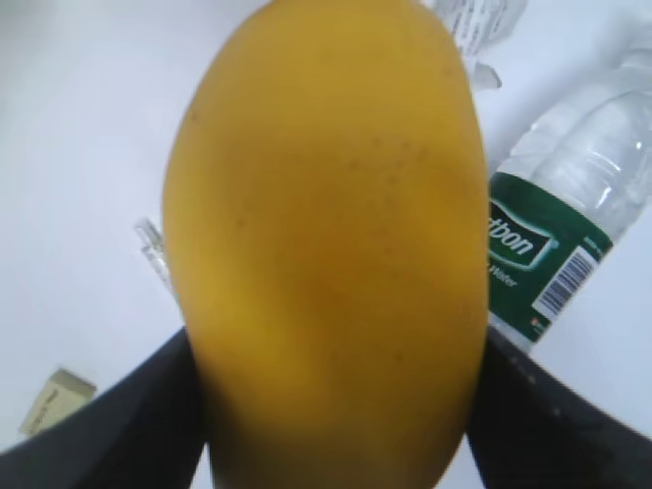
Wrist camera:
Question: how far to the mango seen at column 326, row 246 from the fingertips
(in millimeters) Just the number.
Answer: 53

